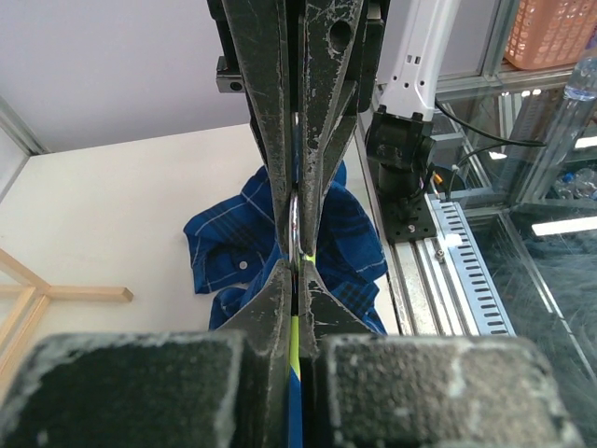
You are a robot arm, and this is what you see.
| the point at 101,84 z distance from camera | 29 inches |
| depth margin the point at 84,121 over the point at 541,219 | 11 inches |
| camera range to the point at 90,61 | 28 inches |
